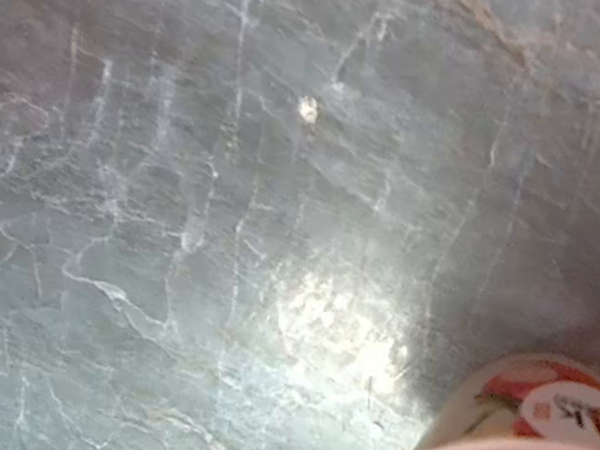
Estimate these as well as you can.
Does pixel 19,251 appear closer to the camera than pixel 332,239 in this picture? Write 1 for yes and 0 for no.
0
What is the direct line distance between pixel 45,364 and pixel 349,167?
I'd say 8.6 cm.
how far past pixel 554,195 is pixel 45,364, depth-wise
The gap is 5.2 cm.
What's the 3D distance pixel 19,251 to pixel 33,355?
Somewhere around 2.3 cm.
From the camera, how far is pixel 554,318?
12.5 cm or so.
